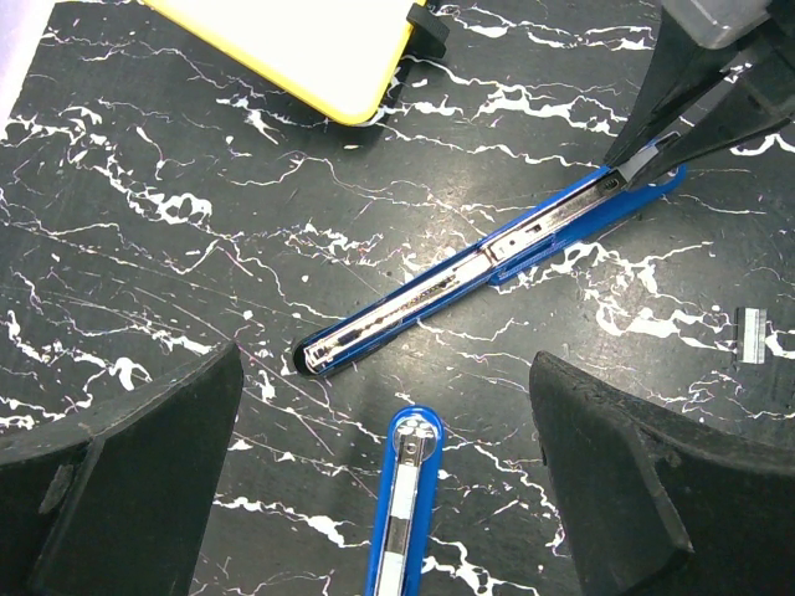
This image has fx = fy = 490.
50cm forward along the gripper axis — would that still leave it short of the yellow-rimmed whiteboard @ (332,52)? (Y/N) N
What is the lateral distance, with direction, from the gripper tips to the yellow-rimmed whiteboard, in centimetres? Digits only. Use signs: + is right. -3.7
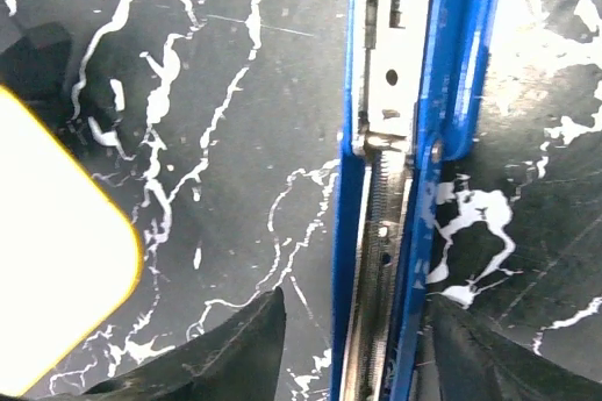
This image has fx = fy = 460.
What is the lateral distance, with direction, from the gripper tips to the yellow-rimmed whiteboard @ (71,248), in centimetres? Digits only. Count right as positive. -10.0
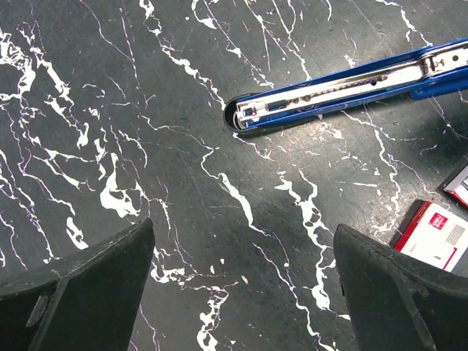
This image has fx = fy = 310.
What is the lateral distance, with direction, from the gripper tips to the blue stapler, in centimetres? Digits only. Positive means right. +14.5
